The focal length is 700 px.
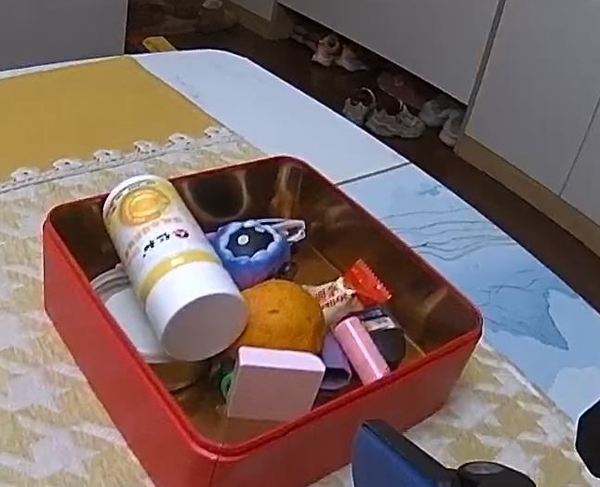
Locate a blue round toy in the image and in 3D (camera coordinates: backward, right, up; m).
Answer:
(248, 245), at (-0.388, -0.028, -0.001)

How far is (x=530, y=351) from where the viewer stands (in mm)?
460

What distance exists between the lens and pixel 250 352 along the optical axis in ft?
1.079

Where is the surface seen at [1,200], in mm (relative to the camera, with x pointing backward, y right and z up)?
(-459, -209, 32)

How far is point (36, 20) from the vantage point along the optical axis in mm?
1304

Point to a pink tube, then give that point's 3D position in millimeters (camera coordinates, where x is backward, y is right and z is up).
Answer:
(360, 348), at (-378, 34, -57)

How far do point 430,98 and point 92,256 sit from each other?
2.201 meters

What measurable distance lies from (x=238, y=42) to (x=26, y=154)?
2397 millimetres

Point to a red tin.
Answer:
(151, 352)

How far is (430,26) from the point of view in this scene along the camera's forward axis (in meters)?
2.286

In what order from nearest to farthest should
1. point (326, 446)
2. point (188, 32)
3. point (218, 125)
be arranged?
1. point (326, 446)
2. point (218, 125)
3. point (188, 32)

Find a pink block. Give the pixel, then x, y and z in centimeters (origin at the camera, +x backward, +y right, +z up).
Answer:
(276,385), at (-33.3, -1.0, -6.8)

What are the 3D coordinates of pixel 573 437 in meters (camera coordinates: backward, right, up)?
(-0.398, 0.174, -0.116)

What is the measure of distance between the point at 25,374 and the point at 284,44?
8.716ft

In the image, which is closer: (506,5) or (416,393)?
(416,393)

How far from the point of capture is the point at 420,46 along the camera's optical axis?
7.668 feet

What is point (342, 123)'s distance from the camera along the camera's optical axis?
67.2 centimetres

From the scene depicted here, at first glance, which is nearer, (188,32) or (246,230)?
(246,230)

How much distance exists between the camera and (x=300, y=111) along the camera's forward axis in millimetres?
673

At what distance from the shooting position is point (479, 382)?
0.420m

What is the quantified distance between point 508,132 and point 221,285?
203.6 cm
